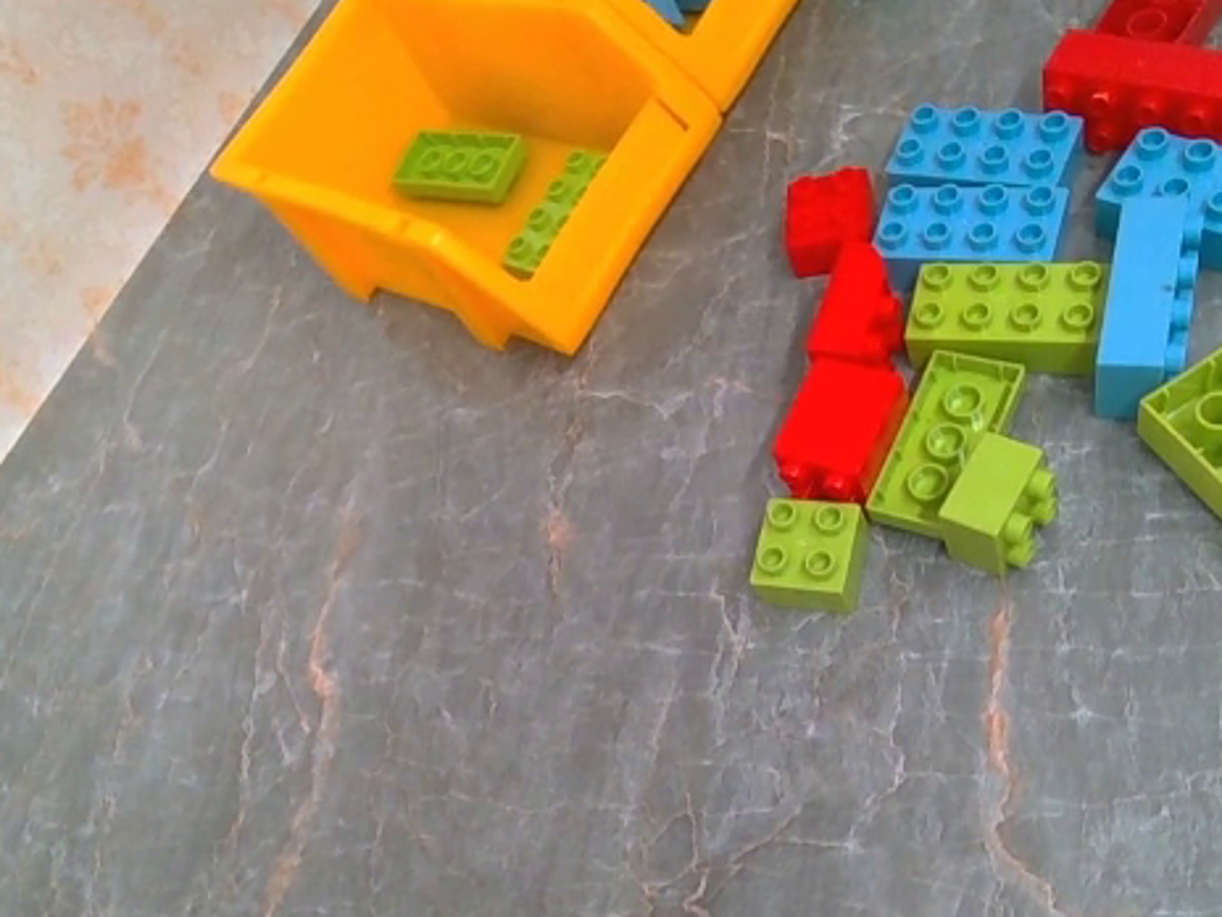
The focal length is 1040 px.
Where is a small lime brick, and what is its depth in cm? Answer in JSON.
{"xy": [809, 562], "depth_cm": 33.4}
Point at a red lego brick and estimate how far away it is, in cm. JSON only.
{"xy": [1125, 83], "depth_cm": 34.8}
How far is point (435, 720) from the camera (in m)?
0.387
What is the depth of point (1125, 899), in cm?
28.4
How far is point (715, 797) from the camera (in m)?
0.337
